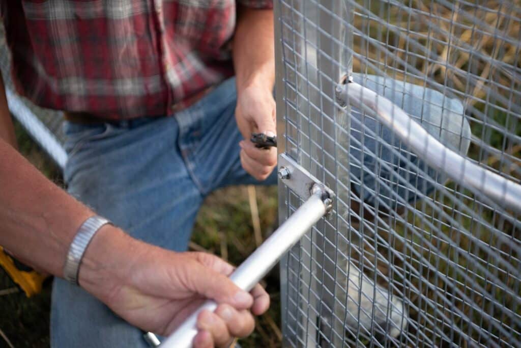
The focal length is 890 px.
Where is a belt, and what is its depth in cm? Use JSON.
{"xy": [100, 121], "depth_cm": 135.8}
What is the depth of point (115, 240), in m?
1.028
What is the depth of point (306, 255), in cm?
111.0
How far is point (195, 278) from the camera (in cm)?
96.2
